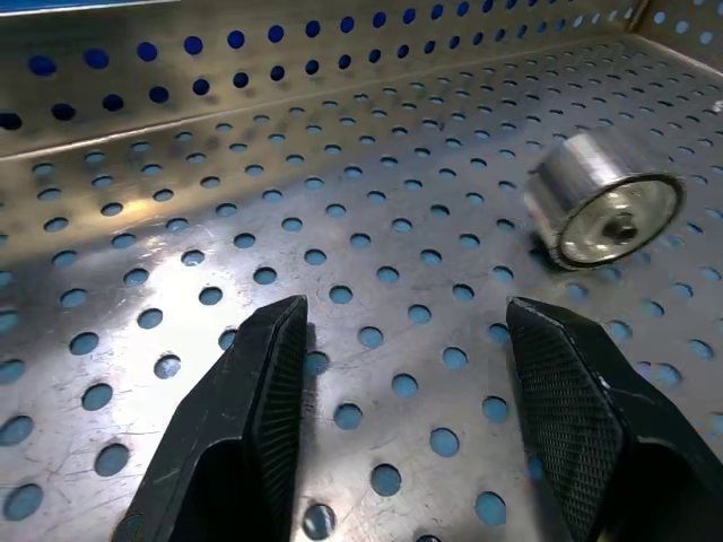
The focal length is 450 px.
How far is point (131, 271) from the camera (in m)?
0.126
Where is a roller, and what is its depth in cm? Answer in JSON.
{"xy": [599, 209], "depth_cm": 12.5}
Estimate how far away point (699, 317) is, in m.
0.131
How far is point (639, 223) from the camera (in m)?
0.130
